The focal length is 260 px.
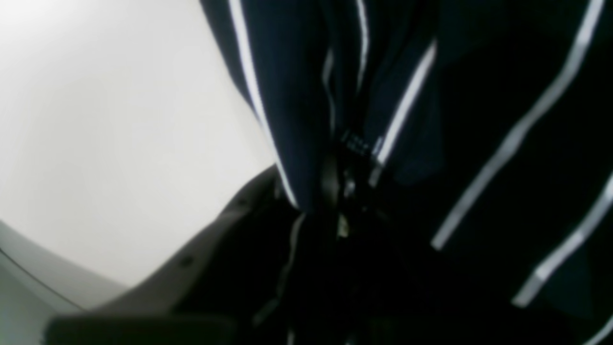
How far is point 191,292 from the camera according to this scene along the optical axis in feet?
0.172

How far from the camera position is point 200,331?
0.125ft

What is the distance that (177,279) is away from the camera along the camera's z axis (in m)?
0.056

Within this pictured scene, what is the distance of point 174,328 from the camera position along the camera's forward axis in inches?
1.49

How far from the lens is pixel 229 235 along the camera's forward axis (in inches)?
2.69

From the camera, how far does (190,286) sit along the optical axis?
0.054 meters

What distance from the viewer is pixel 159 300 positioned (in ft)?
0.166

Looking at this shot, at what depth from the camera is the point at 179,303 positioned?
0.050 metres

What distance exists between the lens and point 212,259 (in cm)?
6.1
